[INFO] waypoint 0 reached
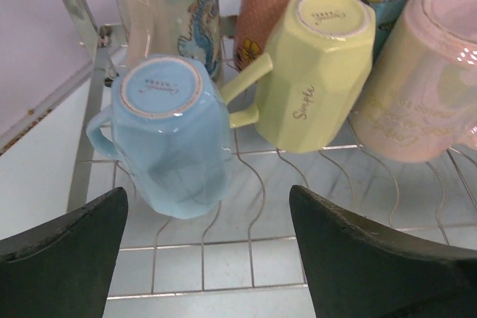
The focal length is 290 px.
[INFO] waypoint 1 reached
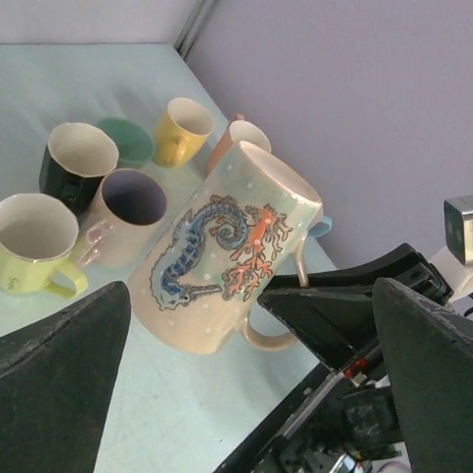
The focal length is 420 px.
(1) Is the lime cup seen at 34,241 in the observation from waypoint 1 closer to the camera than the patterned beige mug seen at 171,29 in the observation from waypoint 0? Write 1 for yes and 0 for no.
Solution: 0
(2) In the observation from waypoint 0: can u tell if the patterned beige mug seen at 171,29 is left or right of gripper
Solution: left
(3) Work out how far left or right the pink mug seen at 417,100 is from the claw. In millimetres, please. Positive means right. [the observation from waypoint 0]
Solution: 149
